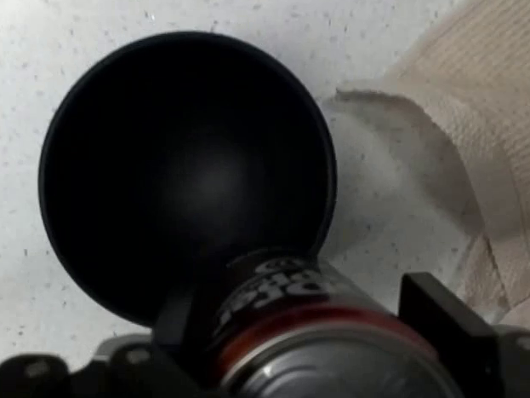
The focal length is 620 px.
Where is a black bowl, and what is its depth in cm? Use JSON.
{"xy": [189, 156], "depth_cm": 30.5}
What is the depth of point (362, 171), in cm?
32.3
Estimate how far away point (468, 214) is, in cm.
32.8
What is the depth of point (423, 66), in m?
0.31
